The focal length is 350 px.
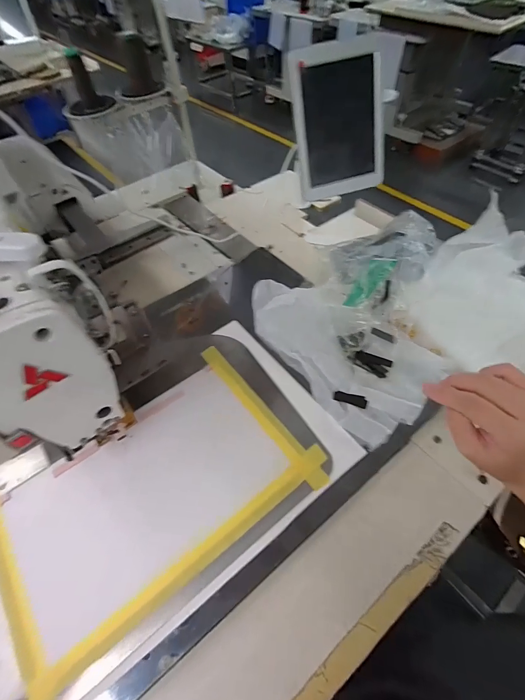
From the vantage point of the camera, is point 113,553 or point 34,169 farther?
point 34,169

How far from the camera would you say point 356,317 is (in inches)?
20.51

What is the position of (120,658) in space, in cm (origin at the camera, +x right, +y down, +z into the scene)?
(-13.9, 30.1, 33.9)

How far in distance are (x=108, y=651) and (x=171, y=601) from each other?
0.223 feet

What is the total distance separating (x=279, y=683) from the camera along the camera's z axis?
0.334m

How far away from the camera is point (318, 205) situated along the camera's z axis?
0.832 meters

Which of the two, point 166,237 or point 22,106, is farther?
point 22,106

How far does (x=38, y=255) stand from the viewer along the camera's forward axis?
0.293 m

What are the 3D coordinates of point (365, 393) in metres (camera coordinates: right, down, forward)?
(0.143, 0.061, 0.485)

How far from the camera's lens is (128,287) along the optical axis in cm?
66.7

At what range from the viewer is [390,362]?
1.630 ft

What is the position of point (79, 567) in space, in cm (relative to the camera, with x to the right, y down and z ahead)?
(-25.8, 30.7, 48.8)

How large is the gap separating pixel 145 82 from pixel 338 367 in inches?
33.98

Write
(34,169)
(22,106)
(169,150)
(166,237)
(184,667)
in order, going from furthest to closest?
(22,106), (169,150), (34,169), (166,237), (184,667)

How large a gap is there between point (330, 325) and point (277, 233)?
33.4 cm

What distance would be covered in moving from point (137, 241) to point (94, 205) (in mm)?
218

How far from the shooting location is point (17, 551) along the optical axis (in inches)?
17.55

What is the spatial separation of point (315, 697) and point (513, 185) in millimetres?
2790

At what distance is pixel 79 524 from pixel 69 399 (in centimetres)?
26.9

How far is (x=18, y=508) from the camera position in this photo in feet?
1.443

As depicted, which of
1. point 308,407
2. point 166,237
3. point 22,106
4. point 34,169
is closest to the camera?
point 308,407

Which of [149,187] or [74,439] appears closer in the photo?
[74,439]

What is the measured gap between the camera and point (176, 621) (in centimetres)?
35.3
